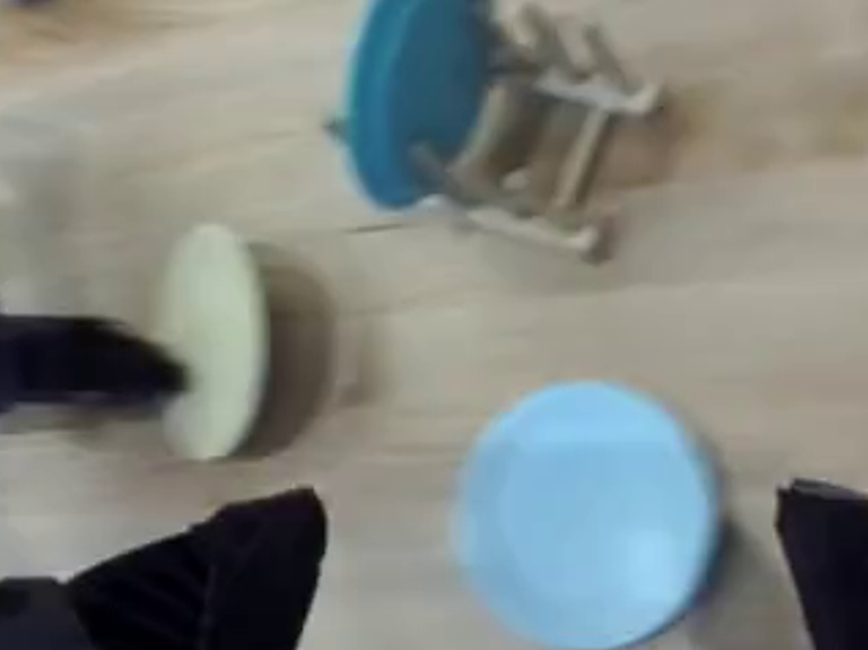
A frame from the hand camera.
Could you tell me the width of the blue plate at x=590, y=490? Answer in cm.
11.7 centimeters.

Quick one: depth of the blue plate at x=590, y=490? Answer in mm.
425 millimeters.

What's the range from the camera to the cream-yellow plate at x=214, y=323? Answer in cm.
49.6 centimeters.

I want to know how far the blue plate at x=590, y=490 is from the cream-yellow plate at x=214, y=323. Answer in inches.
8.4 inches.

